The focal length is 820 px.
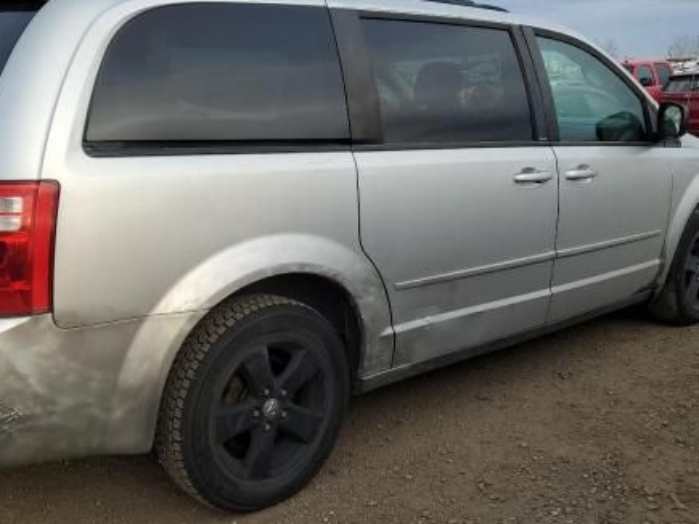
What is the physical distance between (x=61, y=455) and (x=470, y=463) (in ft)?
5.17

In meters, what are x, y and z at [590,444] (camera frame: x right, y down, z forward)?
(0.98, 0.74, 3.44)

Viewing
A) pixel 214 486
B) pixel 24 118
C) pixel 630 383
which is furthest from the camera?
pixel 630 383

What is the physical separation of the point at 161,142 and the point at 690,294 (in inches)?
140

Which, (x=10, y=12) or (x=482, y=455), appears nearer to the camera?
(x=10, y=12)

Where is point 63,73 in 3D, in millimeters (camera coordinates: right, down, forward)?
(-836, -551, 2328)

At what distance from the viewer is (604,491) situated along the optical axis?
10.1 ft

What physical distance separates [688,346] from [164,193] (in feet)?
11.0

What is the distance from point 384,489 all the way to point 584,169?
5.84ft

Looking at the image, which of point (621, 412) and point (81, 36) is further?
point (621, 412)

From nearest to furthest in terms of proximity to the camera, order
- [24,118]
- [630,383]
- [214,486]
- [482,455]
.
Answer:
[24,118] < [214,486] < [482,455] < [630,383]

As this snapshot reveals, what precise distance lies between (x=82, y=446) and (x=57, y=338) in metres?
0.39

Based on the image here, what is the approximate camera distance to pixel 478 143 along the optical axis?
3.43 m

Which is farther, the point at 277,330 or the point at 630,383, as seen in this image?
the point at 630,383

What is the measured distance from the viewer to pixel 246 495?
282 centimetres

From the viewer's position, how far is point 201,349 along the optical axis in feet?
8.52

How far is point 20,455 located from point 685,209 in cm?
371

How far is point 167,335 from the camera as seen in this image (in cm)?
249

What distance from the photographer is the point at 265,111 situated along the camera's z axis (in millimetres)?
2766

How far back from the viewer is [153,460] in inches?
129

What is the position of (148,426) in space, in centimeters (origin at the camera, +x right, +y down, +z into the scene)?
(-63, 52, 257)

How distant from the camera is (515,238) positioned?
11.6 ft

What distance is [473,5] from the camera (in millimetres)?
3805
